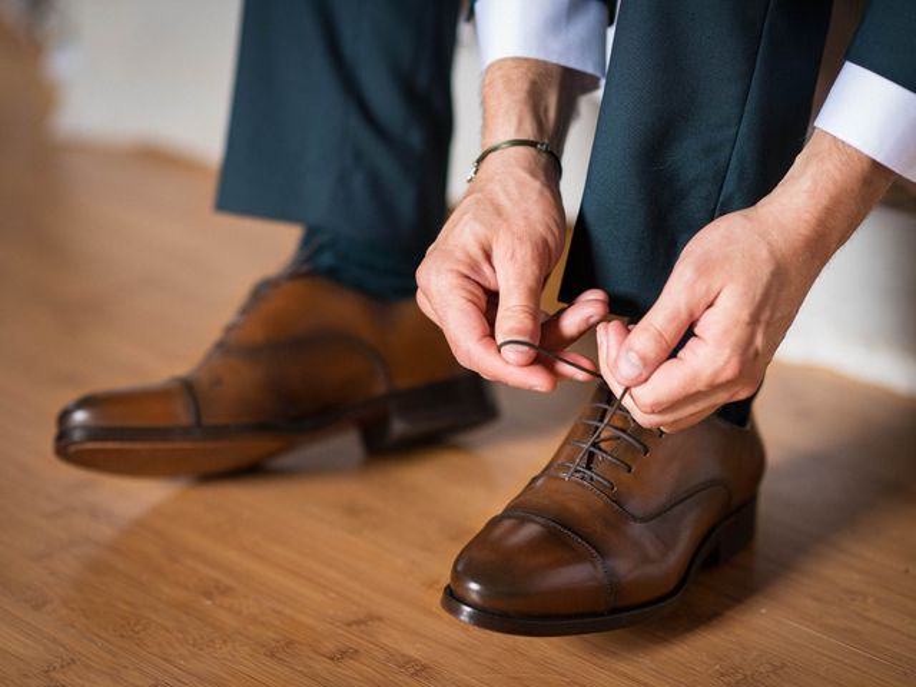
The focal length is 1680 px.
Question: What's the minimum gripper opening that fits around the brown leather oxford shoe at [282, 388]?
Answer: 10.9 cm

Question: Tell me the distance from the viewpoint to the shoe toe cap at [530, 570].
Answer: 89.1 cm

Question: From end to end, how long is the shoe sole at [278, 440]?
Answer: 28.8 cm

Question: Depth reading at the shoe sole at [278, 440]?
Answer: 111.6 cm

